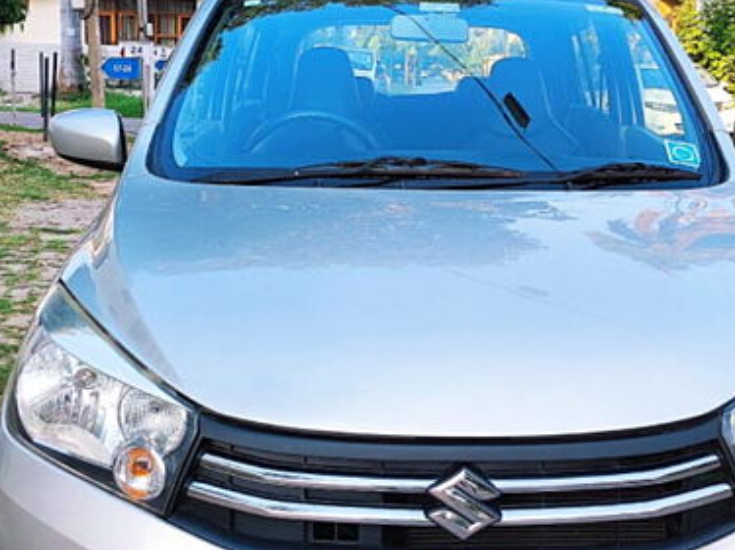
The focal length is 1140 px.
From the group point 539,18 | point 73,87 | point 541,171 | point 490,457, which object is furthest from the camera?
point 73,87

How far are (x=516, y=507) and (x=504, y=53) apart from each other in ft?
6.14

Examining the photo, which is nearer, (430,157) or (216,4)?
(430,157)

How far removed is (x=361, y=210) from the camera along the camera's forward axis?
254 centimetres

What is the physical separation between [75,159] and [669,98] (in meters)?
1.71

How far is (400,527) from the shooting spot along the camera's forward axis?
69.7 inches

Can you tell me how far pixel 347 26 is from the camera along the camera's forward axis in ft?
11.2

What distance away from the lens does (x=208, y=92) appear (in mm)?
3223

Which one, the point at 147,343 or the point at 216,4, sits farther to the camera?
the point at 216,4

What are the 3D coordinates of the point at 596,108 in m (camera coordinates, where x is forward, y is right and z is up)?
(3.20, 0.65, 0.47)

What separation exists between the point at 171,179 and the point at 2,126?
1682 cm

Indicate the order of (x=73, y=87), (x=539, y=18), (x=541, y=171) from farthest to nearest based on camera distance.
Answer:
(x=73, y=87) > (x=539, y=18) > (x=541, y=171)

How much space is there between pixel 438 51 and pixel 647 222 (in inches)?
43.0

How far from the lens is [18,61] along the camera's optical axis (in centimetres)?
3624

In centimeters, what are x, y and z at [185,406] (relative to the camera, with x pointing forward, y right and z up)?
(186, -29, -21)

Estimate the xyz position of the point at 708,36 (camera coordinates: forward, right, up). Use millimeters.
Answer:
(26451, 8038, 5642)

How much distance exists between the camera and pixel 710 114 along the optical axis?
312 cm

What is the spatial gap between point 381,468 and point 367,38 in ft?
6.27

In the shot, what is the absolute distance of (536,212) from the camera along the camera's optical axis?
8.38ft

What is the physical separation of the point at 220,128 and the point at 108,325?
3.72ft

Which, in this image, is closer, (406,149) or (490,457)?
(490,457)

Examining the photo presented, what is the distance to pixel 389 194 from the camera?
105 inches

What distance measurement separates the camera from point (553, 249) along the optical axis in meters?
2.31
